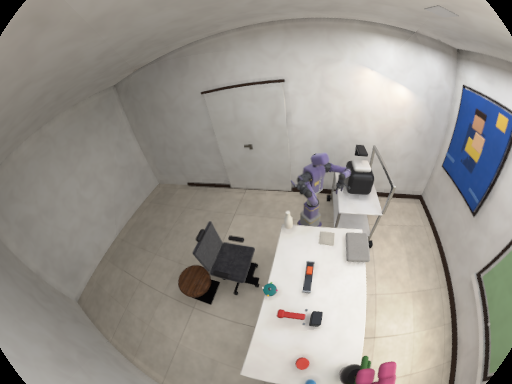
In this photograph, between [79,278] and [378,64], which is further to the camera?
[79,278]

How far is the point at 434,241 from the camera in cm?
193.0

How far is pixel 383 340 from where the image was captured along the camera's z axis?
48.97 inches

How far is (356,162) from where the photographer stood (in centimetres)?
204.4

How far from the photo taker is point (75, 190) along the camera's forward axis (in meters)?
2.28

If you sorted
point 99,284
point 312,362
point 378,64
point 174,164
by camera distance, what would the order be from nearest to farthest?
point 312,362
point 378,64
point 99,284
point 174,164

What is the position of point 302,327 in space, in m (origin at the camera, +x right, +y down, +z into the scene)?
(0.373, 1.088, 1.133)

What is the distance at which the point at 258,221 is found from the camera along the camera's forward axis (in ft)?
10.12

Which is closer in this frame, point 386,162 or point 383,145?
point 383,145

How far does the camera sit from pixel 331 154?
2782 millimetres

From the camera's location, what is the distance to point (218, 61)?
7.187ft

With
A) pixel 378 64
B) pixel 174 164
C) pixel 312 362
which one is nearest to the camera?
pixel 312 362

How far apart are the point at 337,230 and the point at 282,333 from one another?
1179mm

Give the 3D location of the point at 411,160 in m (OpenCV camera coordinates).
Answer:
(2.718, -0.551, 2.301)

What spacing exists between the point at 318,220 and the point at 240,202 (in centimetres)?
176.9

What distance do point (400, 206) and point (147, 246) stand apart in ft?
16.24

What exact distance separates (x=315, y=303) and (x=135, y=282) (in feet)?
9.54

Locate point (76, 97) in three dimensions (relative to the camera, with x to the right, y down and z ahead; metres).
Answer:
(-2.950, -1.553, 1.602)

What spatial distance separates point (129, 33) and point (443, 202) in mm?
4539

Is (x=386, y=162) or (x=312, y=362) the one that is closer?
(x=312, y=362)

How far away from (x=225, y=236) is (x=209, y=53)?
2974 millimetres

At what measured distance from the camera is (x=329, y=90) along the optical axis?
2.11 meters

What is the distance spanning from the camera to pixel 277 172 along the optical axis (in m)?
3.28
